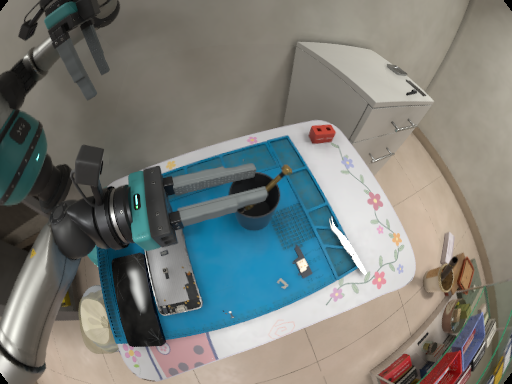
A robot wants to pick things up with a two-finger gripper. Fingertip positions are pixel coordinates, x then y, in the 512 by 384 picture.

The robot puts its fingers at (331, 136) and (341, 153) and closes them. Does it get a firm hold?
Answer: No

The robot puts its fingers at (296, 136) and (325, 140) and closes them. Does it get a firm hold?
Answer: No

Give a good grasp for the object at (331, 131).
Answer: [[304, 138], [336, 135]]

